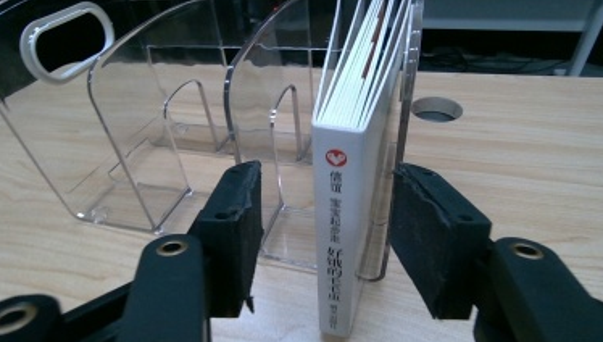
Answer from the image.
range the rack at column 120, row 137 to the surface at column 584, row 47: 182.9 cm.
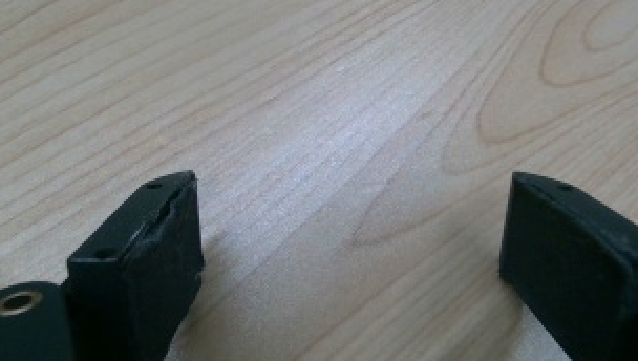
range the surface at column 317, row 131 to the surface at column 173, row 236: 5.7 cm.
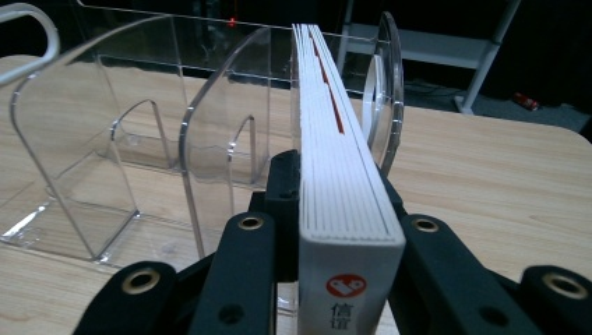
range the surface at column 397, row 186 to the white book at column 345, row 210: 23.4 cm.
